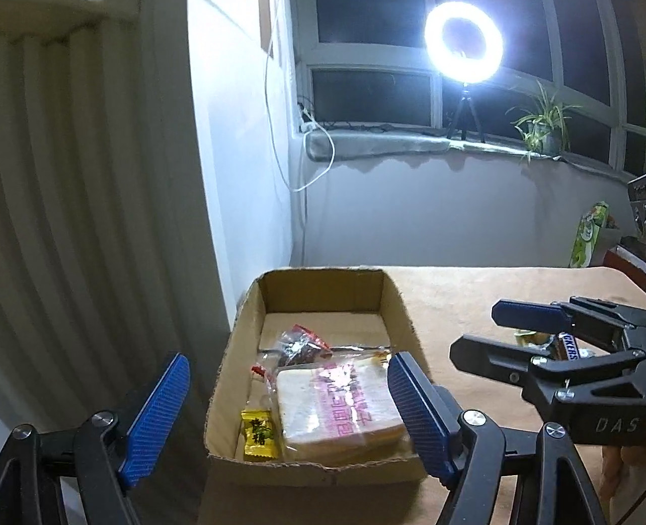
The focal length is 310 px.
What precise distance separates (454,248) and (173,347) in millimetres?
893

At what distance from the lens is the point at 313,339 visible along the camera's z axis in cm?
33.3

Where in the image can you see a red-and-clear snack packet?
[302, 344]

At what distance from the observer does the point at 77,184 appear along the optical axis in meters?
0.204

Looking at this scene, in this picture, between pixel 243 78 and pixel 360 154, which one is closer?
pixel 243 78

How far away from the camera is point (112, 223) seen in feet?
0.745

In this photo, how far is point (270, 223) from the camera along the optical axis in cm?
56.0

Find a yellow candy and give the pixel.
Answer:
[259,434]

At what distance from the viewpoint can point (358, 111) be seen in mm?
1500

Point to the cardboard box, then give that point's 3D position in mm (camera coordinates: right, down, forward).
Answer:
[319,471], at (1, 126, 157)

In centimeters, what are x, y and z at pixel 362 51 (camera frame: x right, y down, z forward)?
(23.3, -107.8, 131.6)

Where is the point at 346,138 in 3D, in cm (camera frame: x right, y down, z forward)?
(7.2, -34.5, 81.7)

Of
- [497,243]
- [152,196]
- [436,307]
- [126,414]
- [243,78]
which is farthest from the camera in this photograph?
[497,243]

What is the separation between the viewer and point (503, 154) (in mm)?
820

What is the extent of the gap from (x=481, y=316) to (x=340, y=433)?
0.955 feet

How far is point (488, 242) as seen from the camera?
0.940 m

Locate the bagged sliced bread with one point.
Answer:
[340, 409]

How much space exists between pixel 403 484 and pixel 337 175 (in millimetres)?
789

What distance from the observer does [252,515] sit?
171 millimetres

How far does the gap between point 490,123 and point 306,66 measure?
1.057 meters

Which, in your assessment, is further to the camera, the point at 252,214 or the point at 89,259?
the point at 252,214
